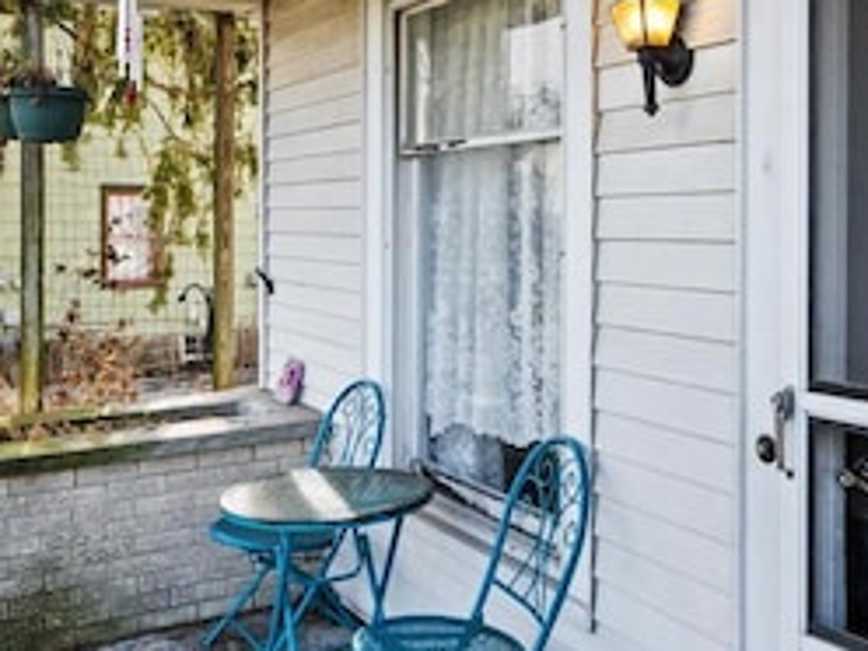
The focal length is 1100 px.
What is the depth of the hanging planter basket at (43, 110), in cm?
431.2
